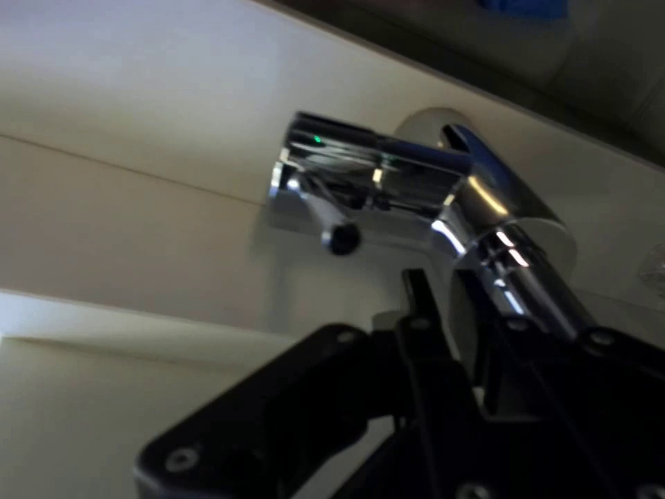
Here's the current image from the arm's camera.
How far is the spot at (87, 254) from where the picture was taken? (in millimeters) 199 millimeters.
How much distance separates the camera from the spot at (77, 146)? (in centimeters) 24.6 centimeters.
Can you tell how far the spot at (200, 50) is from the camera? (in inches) 9.1 inches.
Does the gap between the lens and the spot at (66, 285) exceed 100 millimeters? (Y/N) Y.
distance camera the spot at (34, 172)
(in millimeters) 227 millimeters.
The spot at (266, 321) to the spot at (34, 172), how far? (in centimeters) 12.2 centimeters.
